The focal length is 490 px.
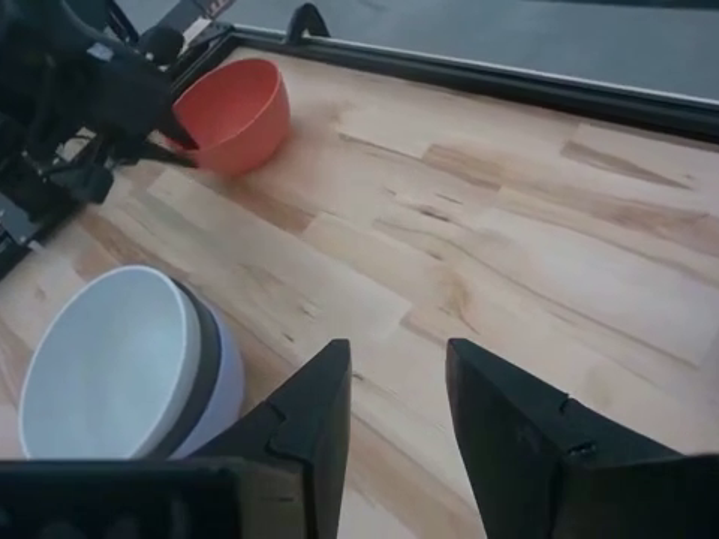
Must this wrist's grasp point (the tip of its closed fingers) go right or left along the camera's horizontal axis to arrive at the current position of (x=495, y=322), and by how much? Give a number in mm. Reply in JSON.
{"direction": "right", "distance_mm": 90}

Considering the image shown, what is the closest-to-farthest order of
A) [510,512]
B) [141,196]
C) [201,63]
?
[510,512] → [141,196] → [201,63]

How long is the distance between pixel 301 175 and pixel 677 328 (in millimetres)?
370

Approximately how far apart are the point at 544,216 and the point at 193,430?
0.303 metres

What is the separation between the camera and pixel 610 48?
64.86 inches

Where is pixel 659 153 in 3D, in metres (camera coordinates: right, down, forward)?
(0.236, -0.091, 0.384)

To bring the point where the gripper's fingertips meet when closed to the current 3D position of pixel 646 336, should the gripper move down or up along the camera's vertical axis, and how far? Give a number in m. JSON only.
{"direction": "down", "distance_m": 0.024}

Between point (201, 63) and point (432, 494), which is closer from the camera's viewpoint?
point (432, 494)

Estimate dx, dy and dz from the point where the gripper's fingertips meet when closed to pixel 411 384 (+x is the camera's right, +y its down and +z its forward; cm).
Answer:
(2.9, 6.5, 24.8)

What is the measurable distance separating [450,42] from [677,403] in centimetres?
199.1

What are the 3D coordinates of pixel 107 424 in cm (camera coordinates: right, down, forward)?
(-17.5, 10.7, 33.3)

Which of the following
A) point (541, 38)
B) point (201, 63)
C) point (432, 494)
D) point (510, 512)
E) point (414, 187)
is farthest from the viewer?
point (541, 38)

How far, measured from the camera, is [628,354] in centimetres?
31.5

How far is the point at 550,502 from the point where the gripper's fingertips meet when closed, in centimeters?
5.0

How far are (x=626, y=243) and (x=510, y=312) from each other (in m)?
0.098

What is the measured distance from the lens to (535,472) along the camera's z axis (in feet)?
0.217

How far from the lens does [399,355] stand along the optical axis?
37.2 centimetres

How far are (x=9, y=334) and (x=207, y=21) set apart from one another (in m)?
0.573

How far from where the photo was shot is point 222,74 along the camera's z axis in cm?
58.2

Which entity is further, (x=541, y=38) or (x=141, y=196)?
(x=541, y=38)

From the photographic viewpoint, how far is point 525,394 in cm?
7.7

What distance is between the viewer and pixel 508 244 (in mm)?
390

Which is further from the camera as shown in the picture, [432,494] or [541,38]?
[541,38]

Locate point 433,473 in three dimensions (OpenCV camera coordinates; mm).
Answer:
(48, 134, 318)

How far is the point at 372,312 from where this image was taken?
1.319 feet

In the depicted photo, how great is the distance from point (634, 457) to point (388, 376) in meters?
0.314

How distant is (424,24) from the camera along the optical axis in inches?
84.14
